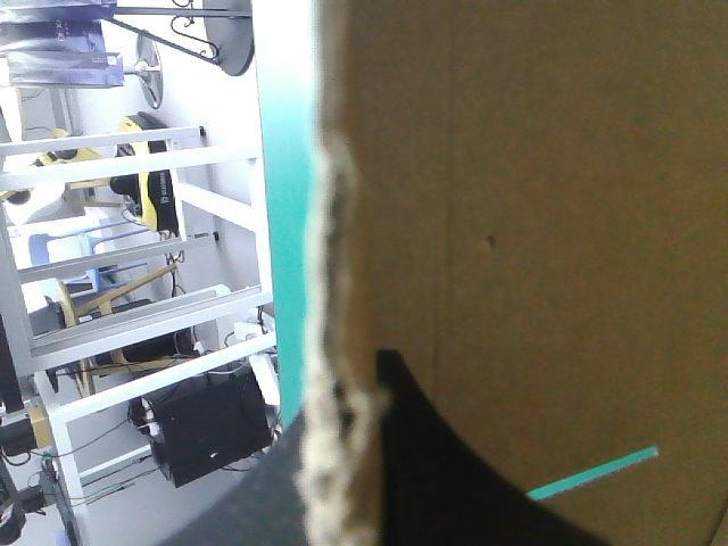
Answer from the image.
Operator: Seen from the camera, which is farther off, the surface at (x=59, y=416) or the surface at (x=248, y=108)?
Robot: The surface at (x=248, y=108) is further.
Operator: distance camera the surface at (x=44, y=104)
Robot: Roughly 4.44 m from the viewpoint.
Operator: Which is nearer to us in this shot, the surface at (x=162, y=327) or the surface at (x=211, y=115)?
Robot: Looks like the surface at (x=162, y=327).
